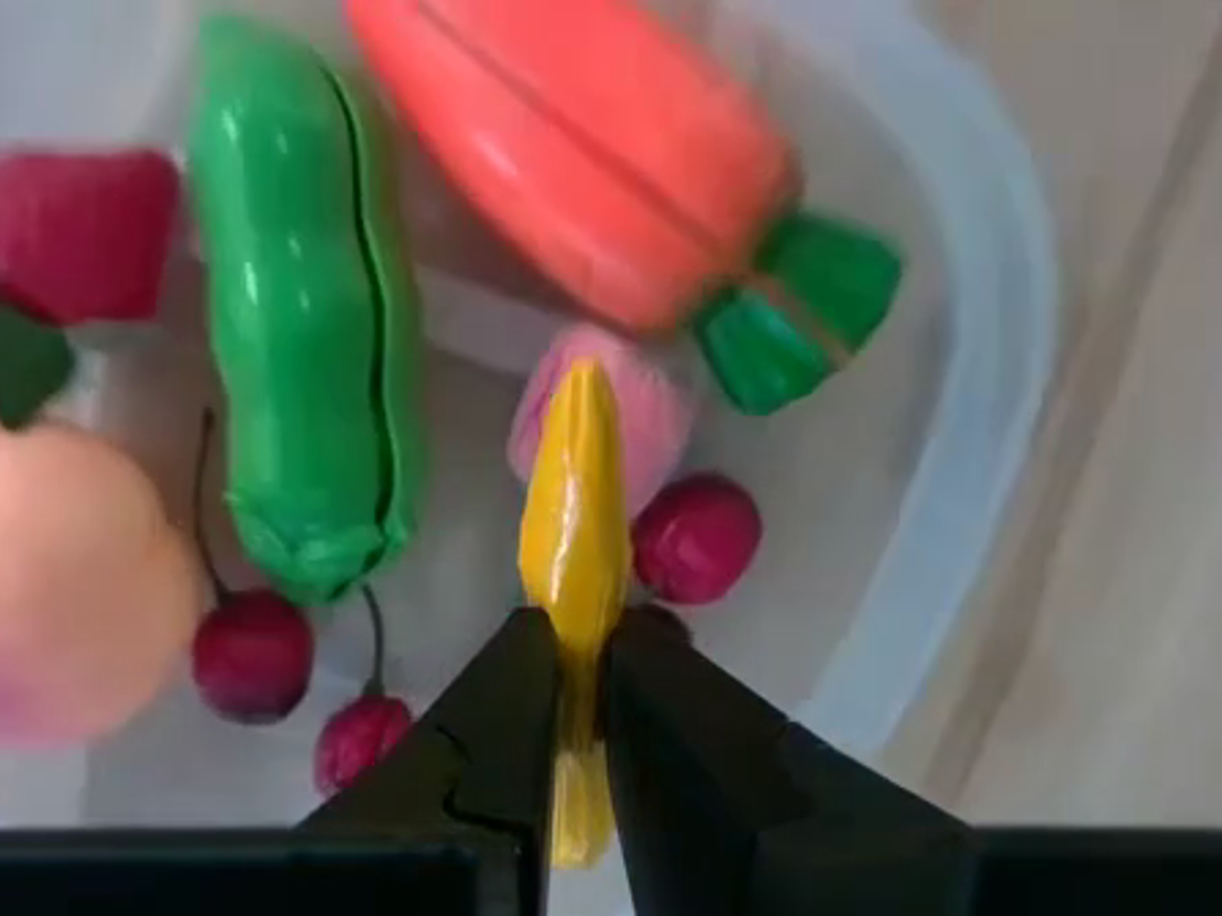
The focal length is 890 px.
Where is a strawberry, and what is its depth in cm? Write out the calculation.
Pixel: (53, 220)
Edges: (54, 324), (58, 151)
Size in the image = sqrt((58 - 54)^2 + (324 - 151)^2) = 173 px
True size: about 2.5 cm
Depth = focal length * true size / size in the image = 890 * 2.5 / 173 = 12.9 cm
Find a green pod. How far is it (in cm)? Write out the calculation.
Pixel: (315, 302)
Edges: (212, 316), (415, 293)
Size in the image = sqrt((415 - 212)^2 + (316 - 293)^2) = 204 px
True size: about 3.0 cm
Depth = focal length * true size / size in the image = 890 * 3.0 / 204 = 13.1 cm
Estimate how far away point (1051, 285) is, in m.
0.168
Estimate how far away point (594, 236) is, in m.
0.121
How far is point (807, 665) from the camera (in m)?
0.183
